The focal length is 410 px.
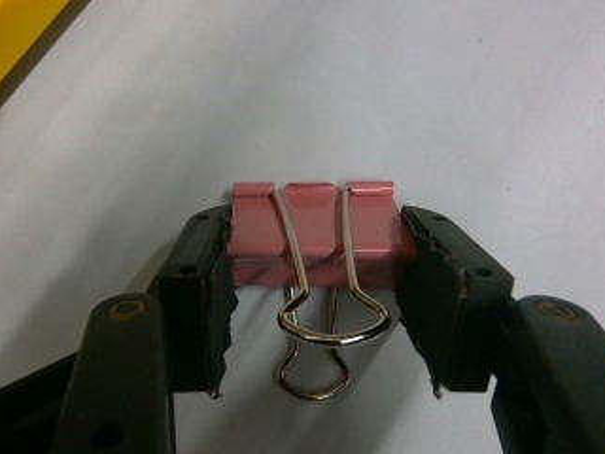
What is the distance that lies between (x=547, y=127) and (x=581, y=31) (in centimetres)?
3.4

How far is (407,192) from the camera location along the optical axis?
116 mm

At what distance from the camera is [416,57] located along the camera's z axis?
0.124 m

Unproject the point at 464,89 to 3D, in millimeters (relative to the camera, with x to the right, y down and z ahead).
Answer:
(47, -40, 123)

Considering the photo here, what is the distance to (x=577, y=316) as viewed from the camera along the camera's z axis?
65mm

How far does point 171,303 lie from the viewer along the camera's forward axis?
0.068 metres

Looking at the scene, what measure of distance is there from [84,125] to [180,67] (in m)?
0.033

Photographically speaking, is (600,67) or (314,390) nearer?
(314,390)

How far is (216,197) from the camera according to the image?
11.3 centimetres

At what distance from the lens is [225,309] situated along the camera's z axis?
8.6cm

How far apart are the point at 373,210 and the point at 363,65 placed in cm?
5.3

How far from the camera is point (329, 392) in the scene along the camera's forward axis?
10.4 cm

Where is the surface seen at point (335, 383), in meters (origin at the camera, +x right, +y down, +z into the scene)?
(0.008, 0.040, 0.106)

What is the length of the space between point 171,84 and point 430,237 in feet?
0.279

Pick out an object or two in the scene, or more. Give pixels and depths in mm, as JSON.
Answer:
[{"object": "pink binder clip", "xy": [312, 235], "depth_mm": 86}]

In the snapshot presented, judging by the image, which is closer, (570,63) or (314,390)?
(314,390)

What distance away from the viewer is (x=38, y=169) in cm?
11.1
